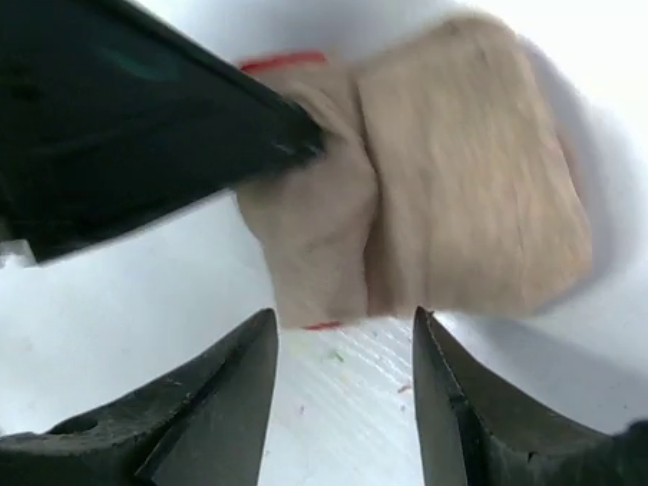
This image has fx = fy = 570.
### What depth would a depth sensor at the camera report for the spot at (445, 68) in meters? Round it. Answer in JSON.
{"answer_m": 0.16}

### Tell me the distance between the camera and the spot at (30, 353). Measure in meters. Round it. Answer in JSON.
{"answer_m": 0.35}

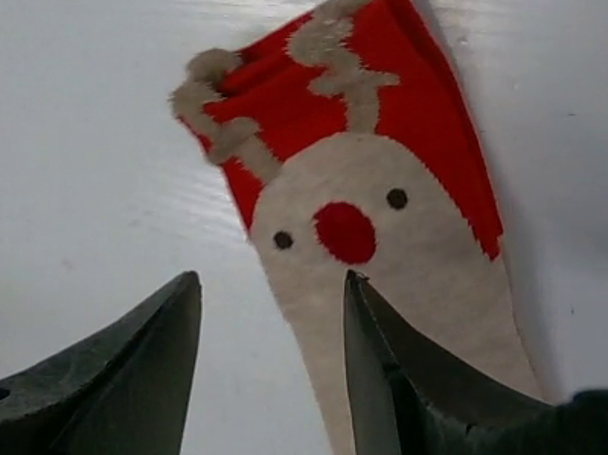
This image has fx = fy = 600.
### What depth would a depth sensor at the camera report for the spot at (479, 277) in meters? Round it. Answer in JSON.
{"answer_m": 0.18}

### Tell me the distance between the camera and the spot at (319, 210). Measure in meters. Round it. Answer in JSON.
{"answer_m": 0.19}

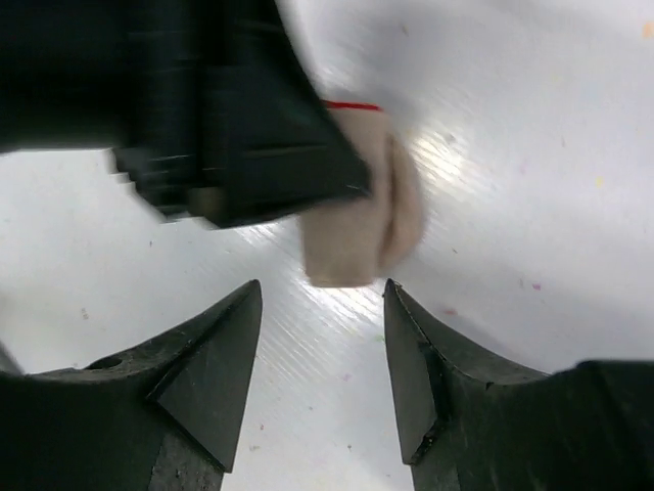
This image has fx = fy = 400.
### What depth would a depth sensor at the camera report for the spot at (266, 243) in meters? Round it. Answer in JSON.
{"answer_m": 0.24}

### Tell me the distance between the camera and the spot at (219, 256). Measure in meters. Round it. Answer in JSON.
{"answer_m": 0.25}

